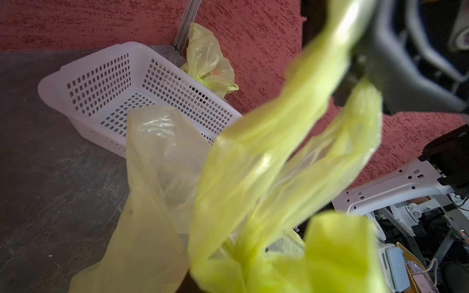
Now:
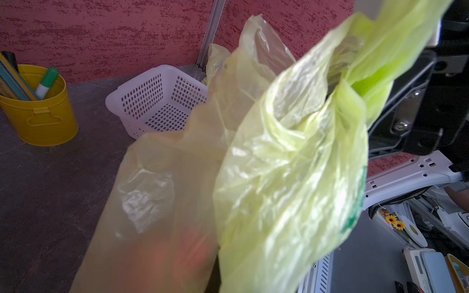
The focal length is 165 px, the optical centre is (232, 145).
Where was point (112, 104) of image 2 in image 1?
[52, 93]
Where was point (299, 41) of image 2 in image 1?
[293, 35]
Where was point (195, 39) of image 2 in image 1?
[173, 14]
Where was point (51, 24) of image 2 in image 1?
out of view
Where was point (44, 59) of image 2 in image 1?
out of view
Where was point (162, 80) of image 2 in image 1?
[130, 63]
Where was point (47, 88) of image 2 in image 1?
out of view
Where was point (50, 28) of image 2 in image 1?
out of view
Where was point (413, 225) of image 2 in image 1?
[375, 220]
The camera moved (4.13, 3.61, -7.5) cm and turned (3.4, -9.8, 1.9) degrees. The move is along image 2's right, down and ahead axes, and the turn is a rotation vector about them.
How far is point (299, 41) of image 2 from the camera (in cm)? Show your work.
Match in image 1: (293, 35)
Lens distortion: small, but non-square pixels can throw off triangulation
Depth by eye ≈ 62.2 cm
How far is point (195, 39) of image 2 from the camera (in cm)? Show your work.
Match in image 1: (173, 14)
Lens distortion: small, but non-square pixels can throw off triangulation
Depth by eye ≈ 74.0 cm
